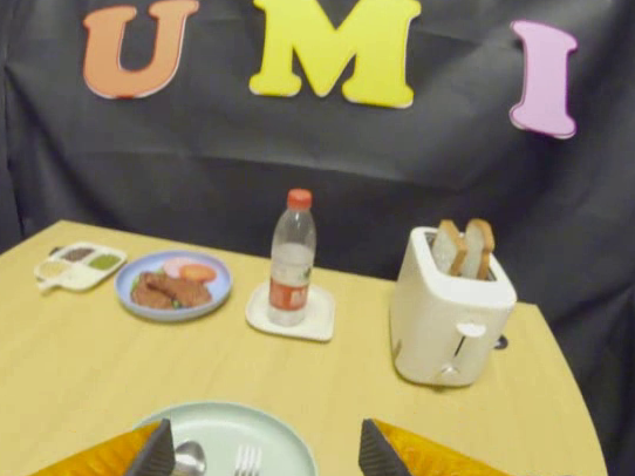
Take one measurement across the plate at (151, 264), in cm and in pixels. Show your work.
Physical size: about 20.1 cm
Opposite edges: (115, 286), (231, 286)
Apparent size = 231 - 115 = 116 px
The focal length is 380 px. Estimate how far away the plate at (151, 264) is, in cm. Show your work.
Depth = focal length * physical size / apparent size = 380 * 20.1 / 116 = 65.8 cm
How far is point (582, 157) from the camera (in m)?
0.582
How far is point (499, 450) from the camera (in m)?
0.341
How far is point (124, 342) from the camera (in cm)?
50.1
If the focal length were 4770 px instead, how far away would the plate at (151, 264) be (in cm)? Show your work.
Depth = focal length * physical size / apparent size = 4770 * 20.1 / 116 = 826.5 cm
